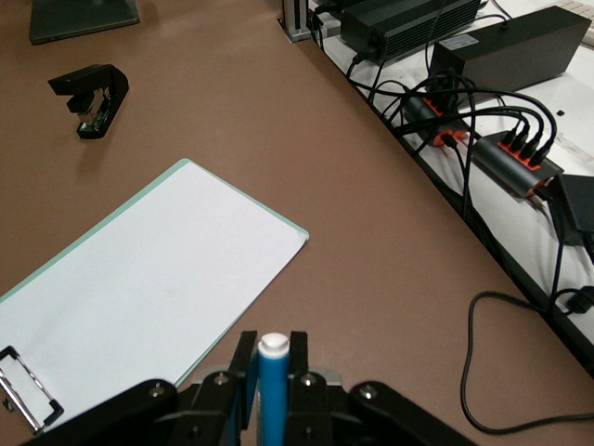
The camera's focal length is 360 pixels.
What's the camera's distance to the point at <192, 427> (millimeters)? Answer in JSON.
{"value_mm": 89}
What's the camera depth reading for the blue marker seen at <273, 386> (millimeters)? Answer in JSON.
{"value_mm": 148}
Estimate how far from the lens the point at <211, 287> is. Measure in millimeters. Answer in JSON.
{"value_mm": 381}
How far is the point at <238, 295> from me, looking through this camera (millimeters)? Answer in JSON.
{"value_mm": 375}
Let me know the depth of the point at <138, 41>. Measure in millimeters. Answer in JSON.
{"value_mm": 704}
